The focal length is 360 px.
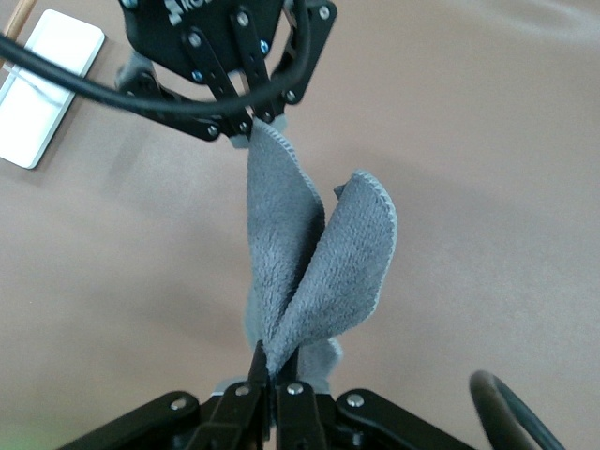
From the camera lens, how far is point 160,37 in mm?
179

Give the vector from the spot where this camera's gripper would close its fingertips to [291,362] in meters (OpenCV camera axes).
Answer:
(0.007, -0.008, -0.025)

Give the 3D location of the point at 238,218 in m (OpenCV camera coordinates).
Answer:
(-0.089, -0.011, 0.507)

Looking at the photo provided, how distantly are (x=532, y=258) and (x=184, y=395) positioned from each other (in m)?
0.495

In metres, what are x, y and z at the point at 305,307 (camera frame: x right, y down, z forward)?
(0.001, 0.032, 0.146)

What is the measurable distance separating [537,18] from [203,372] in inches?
26.90

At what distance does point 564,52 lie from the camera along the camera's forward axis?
0.508 meters

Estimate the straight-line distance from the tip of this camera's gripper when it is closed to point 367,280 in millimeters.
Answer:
54

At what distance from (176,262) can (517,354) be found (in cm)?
46.6

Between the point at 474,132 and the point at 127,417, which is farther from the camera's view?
the point at 474,132

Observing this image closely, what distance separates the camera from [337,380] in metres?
0.467

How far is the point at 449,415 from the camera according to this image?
453 mm

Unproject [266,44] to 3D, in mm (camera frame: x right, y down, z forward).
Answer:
(-19, -96, 191)

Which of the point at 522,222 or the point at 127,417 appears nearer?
the point at 127,417

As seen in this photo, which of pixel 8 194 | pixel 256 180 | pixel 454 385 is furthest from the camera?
pixel 8 194

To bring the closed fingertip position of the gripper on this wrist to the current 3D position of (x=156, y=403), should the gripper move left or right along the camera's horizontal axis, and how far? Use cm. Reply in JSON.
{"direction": "left", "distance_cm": 3.4}

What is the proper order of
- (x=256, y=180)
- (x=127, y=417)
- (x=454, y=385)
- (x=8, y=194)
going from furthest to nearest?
(x=8, y=194), (x=454, y=385), (x=256, y=180), (x=127, y=417)

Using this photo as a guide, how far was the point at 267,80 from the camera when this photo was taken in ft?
0.642

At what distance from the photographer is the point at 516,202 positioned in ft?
1.591

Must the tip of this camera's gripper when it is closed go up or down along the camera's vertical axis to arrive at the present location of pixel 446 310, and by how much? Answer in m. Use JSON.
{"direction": "down", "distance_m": 0.050}

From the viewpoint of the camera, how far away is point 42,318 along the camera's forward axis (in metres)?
0.506

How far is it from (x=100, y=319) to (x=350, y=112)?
45.4cm

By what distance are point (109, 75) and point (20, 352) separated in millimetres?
425

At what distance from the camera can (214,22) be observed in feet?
0.590

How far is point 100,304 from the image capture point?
50.3cm

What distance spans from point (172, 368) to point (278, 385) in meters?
0.417
